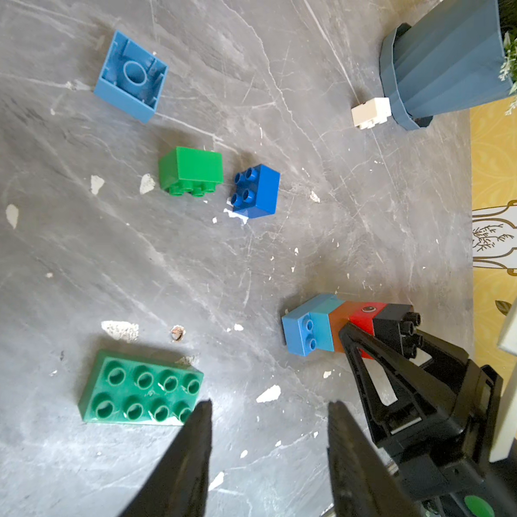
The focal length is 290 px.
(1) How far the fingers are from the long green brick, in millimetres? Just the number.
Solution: 107
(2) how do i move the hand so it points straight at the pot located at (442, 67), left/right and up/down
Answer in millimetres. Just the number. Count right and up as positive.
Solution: (+210, +116)
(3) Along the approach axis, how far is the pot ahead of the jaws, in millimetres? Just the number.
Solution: 338
